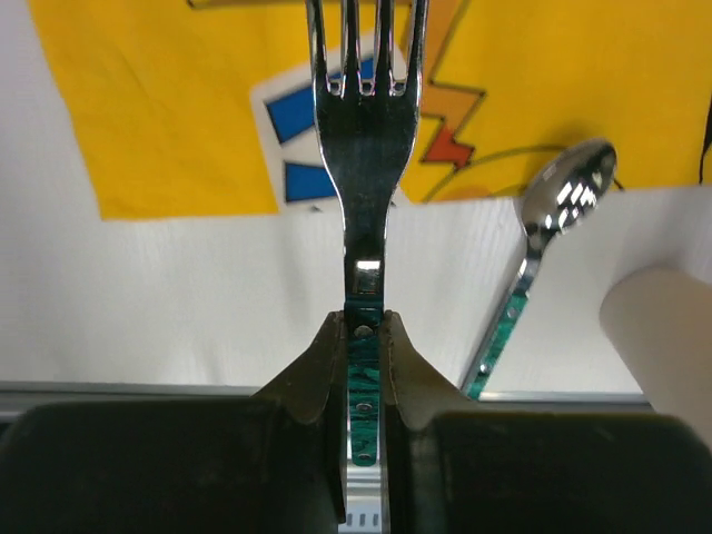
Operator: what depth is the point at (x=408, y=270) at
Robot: 26.5 cm
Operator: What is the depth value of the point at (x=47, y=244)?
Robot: 25.2 cm
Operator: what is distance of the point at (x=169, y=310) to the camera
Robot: 27.4 cm
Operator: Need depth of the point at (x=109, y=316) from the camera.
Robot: 27.5 cm
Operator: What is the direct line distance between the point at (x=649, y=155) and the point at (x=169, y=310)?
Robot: 29.5 cm
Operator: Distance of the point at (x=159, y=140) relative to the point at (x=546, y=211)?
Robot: 21.1 cm
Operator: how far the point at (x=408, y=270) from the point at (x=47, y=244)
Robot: 21.4 cm
